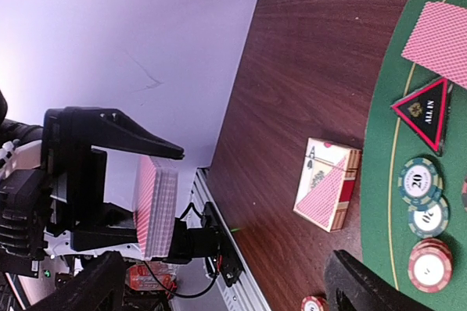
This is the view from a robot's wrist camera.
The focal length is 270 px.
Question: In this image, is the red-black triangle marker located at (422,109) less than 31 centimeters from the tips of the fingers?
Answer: Yes

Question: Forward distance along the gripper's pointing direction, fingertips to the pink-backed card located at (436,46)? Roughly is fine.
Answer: 12 centimeters

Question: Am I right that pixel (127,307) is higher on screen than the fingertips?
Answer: No

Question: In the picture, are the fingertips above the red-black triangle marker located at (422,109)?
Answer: No

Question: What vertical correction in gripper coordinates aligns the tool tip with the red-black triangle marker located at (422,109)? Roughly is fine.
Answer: 3 centimeters up

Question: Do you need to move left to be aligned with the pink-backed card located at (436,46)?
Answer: No

